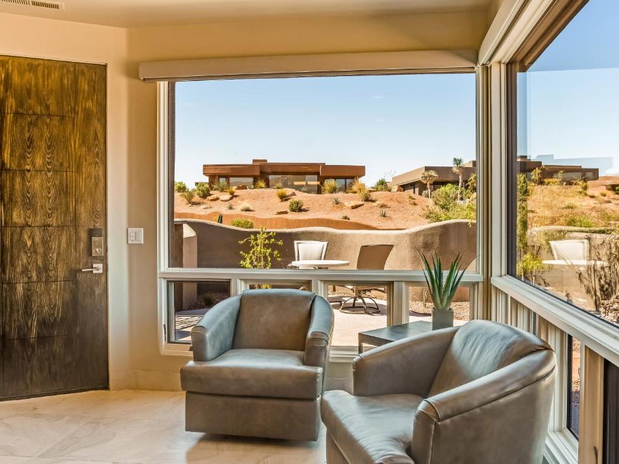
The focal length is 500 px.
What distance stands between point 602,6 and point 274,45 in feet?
7.15

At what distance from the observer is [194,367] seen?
8.78ft

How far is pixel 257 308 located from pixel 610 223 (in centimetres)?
209

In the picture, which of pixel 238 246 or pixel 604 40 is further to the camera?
pixel 238 246

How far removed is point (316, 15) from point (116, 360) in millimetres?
2792

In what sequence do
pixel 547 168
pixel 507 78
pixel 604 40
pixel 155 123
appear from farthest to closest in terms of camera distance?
pixel 155 123 > pixel 507 78 > pixel 547 168 > pixel 604 40

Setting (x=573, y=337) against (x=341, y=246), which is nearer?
(x=573, y=337)

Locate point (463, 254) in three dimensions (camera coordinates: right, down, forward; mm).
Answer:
(1070, 156, 3424)

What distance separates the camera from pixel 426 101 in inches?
136

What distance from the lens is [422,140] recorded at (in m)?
3.45

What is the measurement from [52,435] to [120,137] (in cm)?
197

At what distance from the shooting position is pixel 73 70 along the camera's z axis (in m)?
3.50

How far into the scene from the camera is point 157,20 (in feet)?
11.3

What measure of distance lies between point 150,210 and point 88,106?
0.84 meters

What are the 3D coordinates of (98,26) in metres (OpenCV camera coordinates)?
(-1.48, -1.45, 3.52)

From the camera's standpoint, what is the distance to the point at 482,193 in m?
3.24

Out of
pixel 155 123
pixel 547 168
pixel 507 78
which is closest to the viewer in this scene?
pixel 547 168

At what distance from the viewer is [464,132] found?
11.1 ft

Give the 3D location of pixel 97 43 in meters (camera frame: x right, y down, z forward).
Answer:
(-1.49, -1.33, 3.53)

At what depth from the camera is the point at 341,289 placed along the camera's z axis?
3543 mm

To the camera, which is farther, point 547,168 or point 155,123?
point 155,123

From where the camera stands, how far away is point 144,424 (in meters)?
2.96

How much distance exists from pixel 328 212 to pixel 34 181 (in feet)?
6.64
